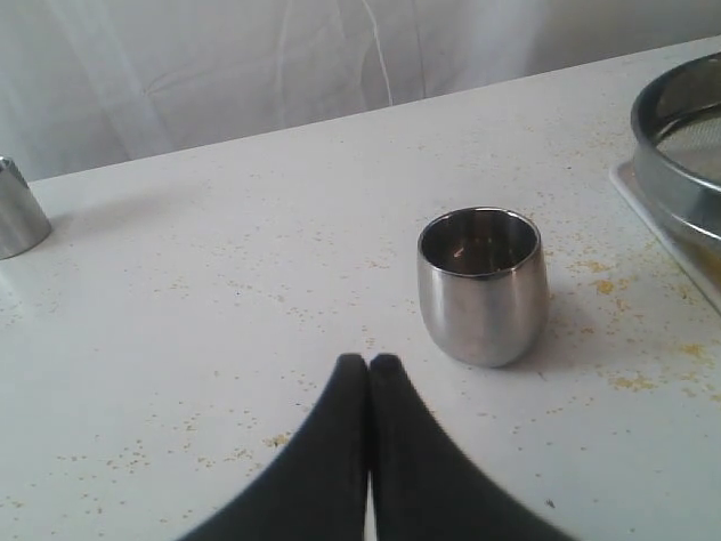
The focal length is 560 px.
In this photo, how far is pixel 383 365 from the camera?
0.365 feet

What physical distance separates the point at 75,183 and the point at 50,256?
0.188 metres

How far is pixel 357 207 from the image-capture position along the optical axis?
50.6cm

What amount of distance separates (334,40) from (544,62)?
283 millimetres

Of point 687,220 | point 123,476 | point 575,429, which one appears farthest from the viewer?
point 687,220

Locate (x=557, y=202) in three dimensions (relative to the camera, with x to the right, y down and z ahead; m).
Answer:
(0.160, -0.055, 0.457)

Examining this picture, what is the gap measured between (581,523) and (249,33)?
2.142 feet

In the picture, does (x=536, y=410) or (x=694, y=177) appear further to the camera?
(x=694, y=177)

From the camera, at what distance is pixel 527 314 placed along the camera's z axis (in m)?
0.299

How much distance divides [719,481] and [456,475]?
0.235 m

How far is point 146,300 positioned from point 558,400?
311 millimetres

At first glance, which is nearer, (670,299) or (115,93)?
(670,299)

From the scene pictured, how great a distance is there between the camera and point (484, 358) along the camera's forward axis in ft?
1.027

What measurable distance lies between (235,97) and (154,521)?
585mm

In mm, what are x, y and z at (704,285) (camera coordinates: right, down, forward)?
(212, 9, 350)

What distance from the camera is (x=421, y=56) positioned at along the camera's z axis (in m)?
0.743

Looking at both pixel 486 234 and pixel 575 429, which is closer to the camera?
pixel 575 429

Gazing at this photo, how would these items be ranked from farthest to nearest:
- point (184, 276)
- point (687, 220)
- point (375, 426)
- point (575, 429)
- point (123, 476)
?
1. point (184, 276)
2. point (687, 220)
3. point (123, 476)
4. point (575, 429)
5. point (375, 426)

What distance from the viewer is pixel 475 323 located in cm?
29.8

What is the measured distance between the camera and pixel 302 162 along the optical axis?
615 mm

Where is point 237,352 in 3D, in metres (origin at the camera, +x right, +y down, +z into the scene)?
(-0.081, 0.054, 0.374)

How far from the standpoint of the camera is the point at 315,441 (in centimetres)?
8.4

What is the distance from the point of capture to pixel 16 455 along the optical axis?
336 mm
